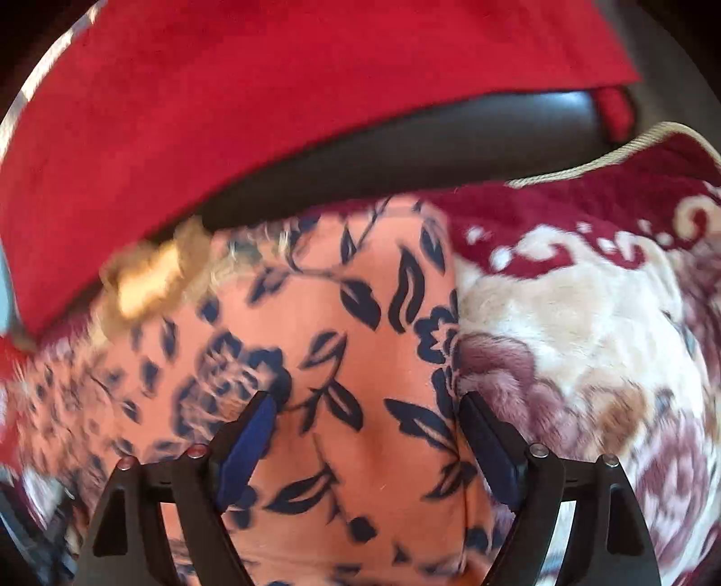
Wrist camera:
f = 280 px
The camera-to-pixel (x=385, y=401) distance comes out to 0.11 m.
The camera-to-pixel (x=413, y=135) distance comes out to 0.18 m.
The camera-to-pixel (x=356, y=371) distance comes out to 0.12 m.
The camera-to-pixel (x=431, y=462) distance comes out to 0.10 m.
